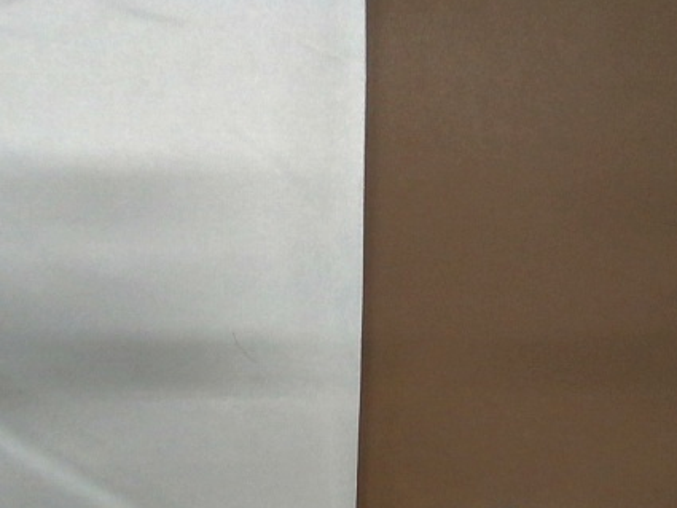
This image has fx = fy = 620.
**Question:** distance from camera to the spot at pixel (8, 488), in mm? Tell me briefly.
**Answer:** Roughly 346 millimetres.

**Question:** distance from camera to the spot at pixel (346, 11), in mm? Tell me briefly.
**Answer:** Roughly 309 millimetres.

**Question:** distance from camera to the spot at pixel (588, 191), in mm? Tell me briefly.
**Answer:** Roughly 334 millimetres.

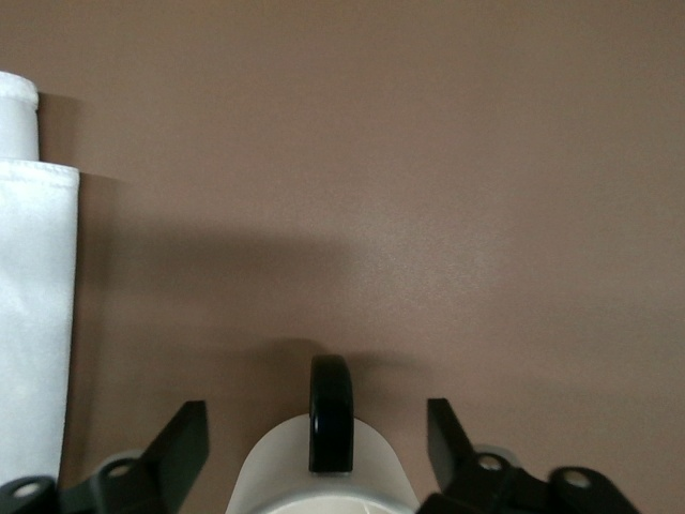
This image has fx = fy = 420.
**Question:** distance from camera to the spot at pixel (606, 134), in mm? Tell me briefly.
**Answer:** Roughly 235 millimetres.

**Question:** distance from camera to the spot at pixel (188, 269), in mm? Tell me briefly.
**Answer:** Roughly 214 millimetres.

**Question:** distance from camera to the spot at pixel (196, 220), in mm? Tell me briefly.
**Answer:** Roughly 215 millimetres.

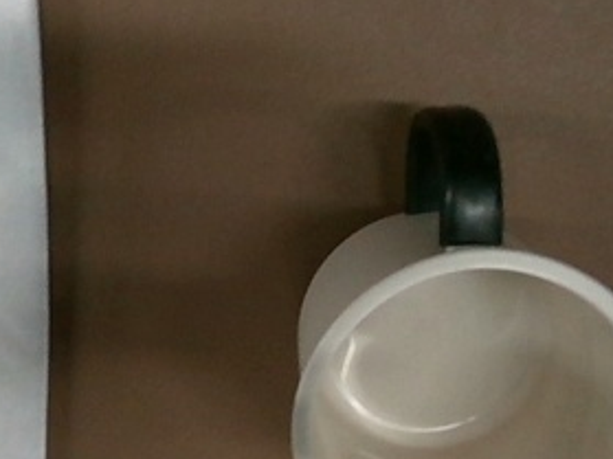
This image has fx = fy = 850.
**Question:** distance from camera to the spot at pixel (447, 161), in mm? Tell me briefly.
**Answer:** Roughly 226 millimetres.

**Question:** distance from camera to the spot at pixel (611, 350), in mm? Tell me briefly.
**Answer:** Roughly 237 millimetres.

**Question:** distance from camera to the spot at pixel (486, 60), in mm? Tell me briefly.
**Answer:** Roughly 284 millimetres.

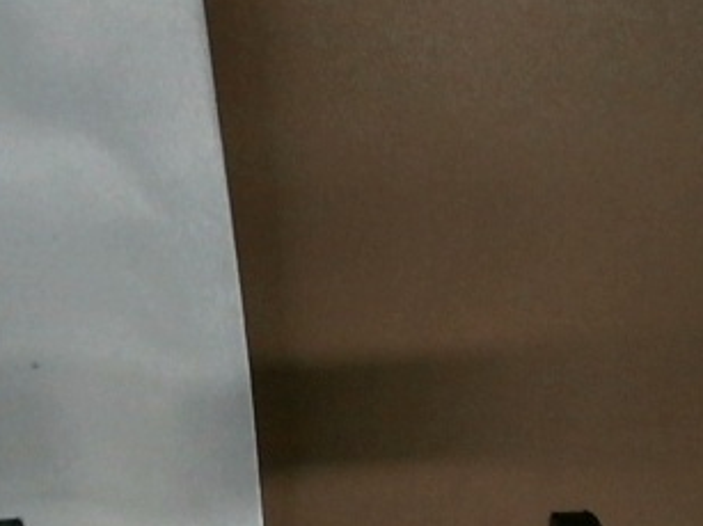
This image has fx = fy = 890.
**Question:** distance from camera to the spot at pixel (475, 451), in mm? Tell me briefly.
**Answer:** Roughly 218 millimetres.

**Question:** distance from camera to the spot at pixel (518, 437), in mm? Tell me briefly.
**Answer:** Roughly 218 millimetres.

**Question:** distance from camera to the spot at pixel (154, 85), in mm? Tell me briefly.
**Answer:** Roughly 184 millimetres.

